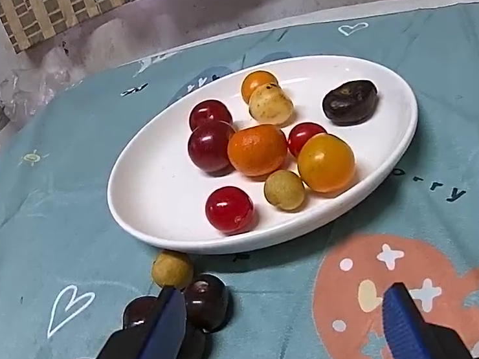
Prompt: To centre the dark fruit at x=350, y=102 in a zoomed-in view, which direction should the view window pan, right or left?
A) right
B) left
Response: A

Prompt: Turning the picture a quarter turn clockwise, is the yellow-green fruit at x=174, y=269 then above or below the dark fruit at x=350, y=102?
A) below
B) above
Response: B

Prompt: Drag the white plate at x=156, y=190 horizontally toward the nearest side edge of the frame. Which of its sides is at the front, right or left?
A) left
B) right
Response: A

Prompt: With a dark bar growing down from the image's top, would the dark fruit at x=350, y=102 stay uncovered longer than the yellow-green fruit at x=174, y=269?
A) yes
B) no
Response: B

